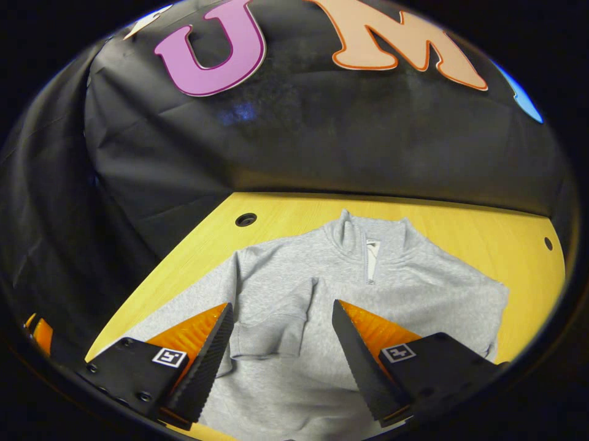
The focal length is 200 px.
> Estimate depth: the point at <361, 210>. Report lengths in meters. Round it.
0.43 m, roughly.
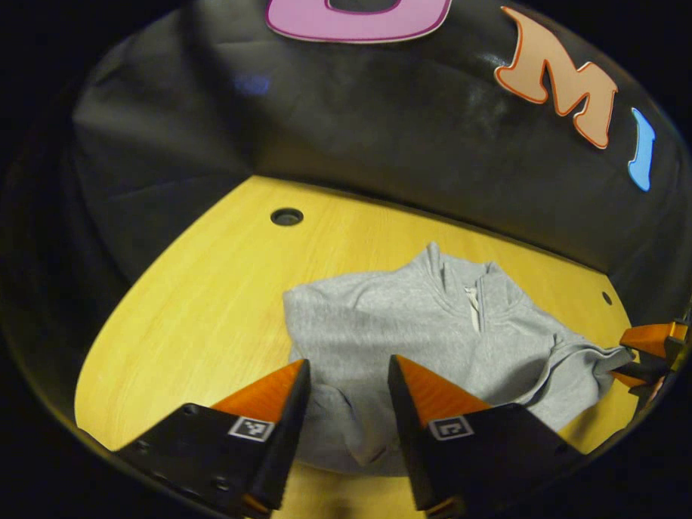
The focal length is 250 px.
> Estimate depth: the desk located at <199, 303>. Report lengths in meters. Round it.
0.25 m, roughly.
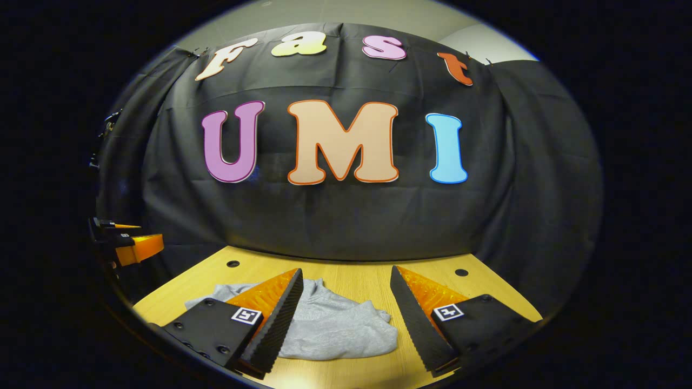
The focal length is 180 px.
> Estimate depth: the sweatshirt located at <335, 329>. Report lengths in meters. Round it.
0.26 m, roughly.
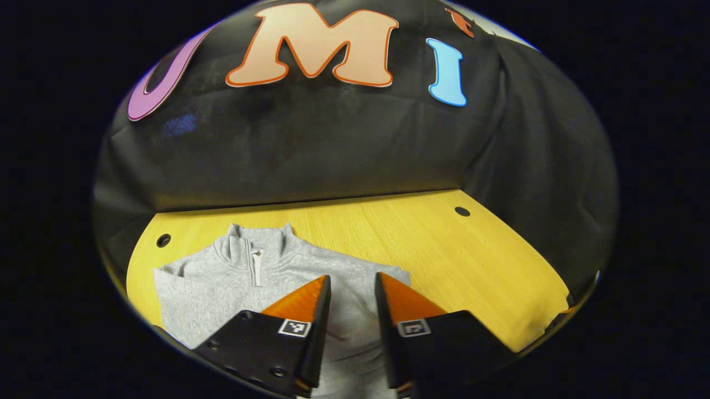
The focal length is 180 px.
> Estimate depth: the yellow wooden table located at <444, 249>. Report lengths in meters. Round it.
0.34 m, roughly.
